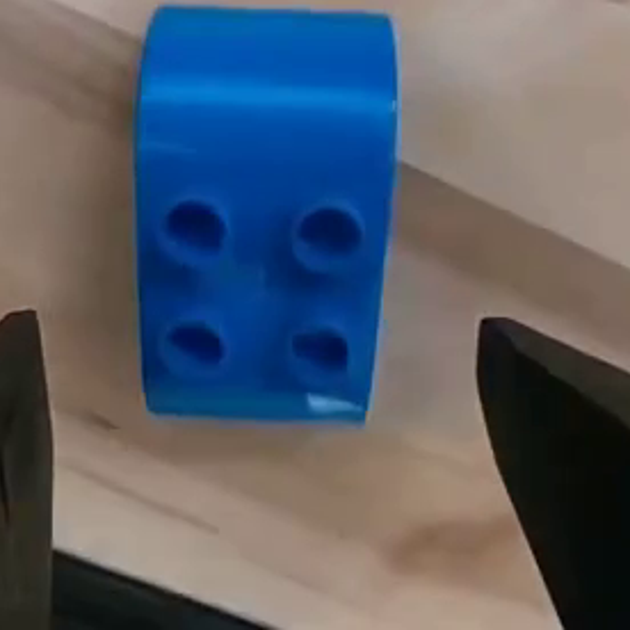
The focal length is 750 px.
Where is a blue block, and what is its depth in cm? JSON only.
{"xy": [268, 83], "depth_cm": 9.1}
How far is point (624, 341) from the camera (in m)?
0.121
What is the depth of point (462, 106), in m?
0.108
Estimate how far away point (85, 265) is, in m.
0.120
